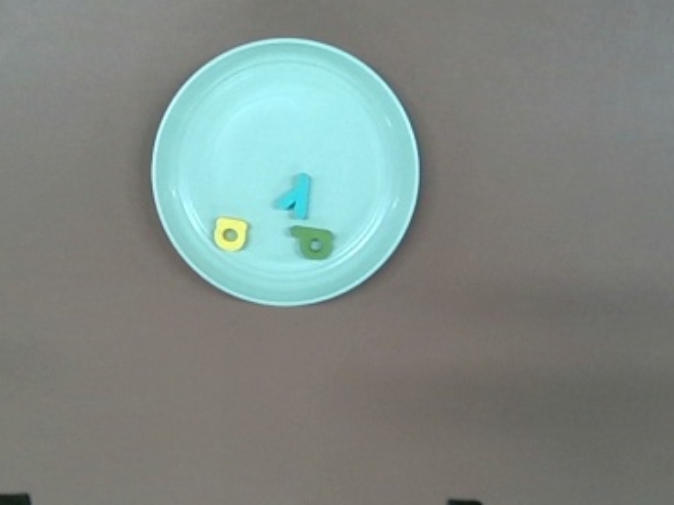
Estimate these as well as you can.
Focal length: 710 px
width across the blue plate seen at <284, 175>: 20cm
